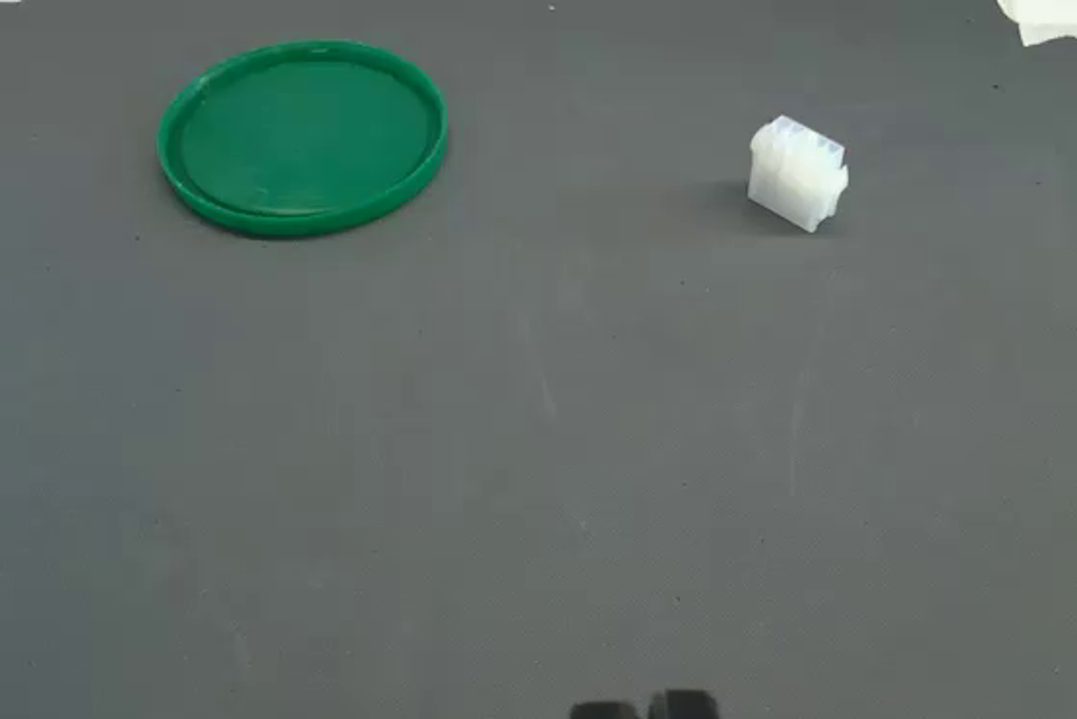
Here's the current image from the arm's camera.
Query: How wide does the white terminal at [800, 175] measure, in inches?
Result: My estimate is 1.2 inches.
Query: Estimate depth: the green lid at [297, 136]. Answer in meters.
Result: Estimated at 0.369 meters.
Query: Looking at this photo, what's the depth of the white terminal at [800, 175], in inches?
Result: It's roughly 13.3 inches from the lens.
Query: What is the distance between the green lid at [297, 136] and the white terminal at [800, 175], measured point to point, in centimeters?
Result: roughly 15.6 centimeters
